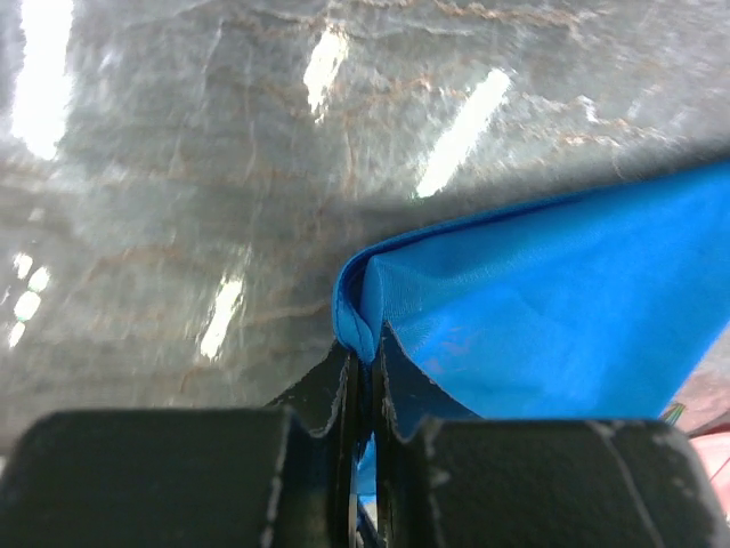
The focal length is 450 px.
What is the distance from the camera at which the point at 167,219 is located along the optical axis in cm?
12.2

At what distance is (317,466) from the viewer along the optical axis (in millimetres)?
48

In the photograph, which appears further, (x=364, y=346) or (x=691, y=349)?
(x=691, y=349)

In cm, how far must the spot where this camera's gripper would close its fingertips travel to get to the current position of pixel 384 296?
1.3

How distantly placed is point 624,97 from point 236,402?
18.3 centimetres

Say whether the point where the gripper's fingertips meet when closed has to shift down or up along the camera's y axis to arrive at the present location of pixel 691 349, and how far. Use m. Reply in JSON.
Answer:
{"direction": "down", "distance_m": 0.024}

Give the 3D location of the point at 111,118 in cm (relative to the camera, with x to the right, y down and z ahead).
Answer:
(-5.9, -3.6, 10.0)

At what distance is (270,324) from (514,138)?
0.341ft

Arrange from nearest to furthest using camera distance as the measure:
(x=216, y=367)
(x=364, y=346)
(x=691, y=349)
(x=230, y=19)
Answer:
(x=230, y=19) → (x=364, y=346) → (x=216, y=367) → (x=691, y=349)

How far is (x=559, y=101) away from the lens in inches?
5.23

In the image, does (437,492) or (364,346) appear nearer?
(437,492)

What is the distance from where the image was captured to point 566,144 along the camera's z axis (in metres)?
0.145

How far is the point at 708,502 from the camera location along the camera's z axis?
0.101 ft

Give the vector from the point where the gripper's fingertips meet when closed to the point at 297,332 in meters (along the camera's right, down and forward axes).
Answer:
(-0.027, 0.003, 0.021)

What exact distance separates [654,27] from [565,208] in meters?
0.060

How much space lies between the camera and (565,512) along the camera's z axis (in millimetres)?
30

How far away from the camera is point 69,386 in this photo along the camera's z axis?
155mm

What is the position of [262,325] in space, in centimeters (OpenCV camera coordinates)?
(-3.9, 1.8, 16.2)

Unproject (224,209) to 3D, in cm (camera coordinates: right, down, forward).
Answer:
(-4.1, -1.9, 12.5)

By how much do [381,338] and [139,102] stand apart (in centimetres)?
8.4

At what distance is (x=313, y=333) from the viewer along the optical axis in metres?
0.174

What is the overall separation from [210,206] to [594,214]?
0.435ft

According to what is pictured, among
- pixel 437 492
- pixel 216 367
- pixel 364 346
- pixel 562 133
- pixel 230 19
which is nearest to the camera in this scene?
pixel 437 492

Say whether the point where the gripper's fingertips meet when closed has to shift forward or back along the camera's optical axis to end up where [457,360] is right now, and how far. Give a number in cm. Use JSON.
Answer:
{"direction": "forward", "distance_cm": 5.0}

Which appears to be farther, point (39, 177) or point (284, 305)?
point (284, 305)

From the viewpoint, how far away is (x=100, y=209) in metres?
0.115
